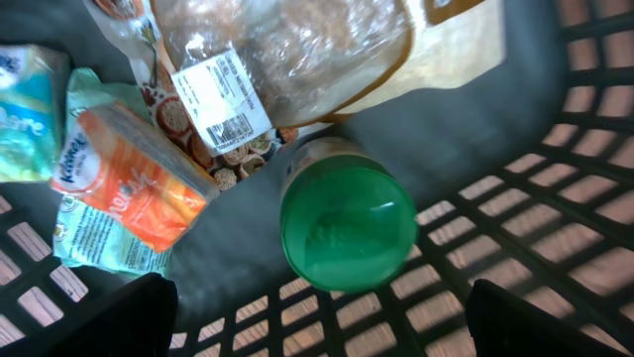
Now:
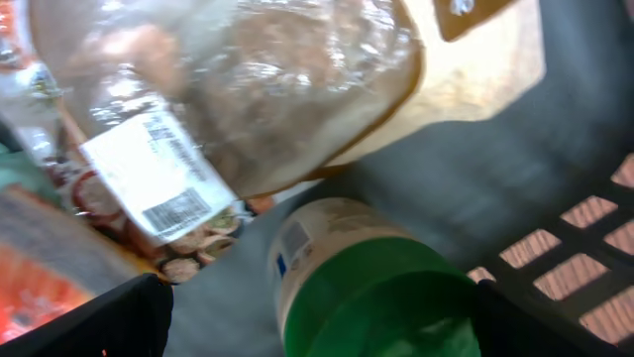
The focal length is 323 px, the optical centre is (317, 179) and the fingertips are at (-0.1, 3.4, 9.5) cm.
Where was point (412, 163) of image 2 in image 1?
[399, 118]
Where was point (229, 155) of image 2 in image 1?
[272, 93]
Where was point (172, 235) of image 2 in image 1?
[225, 148]
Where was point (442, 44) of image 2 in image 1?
[427, 27]
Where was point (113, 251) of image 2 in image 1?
[183, 155]
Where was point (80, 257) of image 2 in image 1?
[165, 152]
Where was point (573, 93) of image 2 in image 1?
[523, 75]
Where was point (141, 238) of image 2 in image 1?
[201, 150]
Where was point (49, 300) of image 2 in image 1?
[147, 178]
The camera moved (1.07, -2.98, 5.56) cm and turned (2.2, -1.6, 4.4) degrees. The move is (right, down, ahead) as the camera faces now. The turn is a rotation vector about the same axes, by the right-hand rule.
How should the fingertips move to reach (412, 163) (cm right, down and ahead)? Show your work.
Same point in image 1: (399, 118)
Lens distortion: small
Without the rotation = (399, 118) rotated by (-2.2, 1.6, -4.4) degrees = (404, 124)
Parallax in y = 124 - 163 = -39 px
Pixels from centre = 124 - 179 = -55 px
Depth = (focal length * move down - pixels from centre * move ahead) / parallax = (323 * (-2.98) - (-55) * 5.56) / (-39) = (-962.54 - (-305.8)) / (-39) = -656.74 / (-39) = 16.8 cm
Right of the camera = (x - centre x) * depth / focal length = (412 - 317) * 16.8 / 323 = 4.9 cm
Down from the camera = (y - centre y) * depth / focal length = (163 - 179) * 16.8 / 323 = -0.8 cm
Offset = (right, down, depth) - fingertips = (4.9, -0.8, 16.8) - (-0.1, 3.4, 9.5) = (5.0, -4.2, 7.3) cm
Between the fingers? no
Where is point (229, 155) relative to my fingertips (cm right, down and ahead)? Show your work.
Same point in image 1: (272, 93)
Lens distortion: small
Without the rotation = (272, 93) rotated by (-2.2, 1.6, -4.4) degrees = (276, 110)
Parallax in x = 276 - 229 = 47 px
Pixels from centre = 276 - 317 = -41 px
Depth = (focal length * move right - pixels from centre * move ahead) / parallax = (323 * 1.07 - (-41) * 5.56) / 47 = (345.61 - (-227.96)) / 47 = 573.57 / 47 = 12.2 cm
Right of the camera = (x - centre x) * depth / focal length = (229 - 317) * 12.2 / 323 = -3.3 cm
Down from the camera = (y - centre y) * depth / focal length = (155 - 179) * 12.2 / 323 = -0.9 cm
Offset = (right, down, depth) - fingertips = (-3.3, -0.9, 12.2) - (-0.1, 3.4, 9.5) = (-3.2, -4.3, 2.7) cm
Between the fingers? no
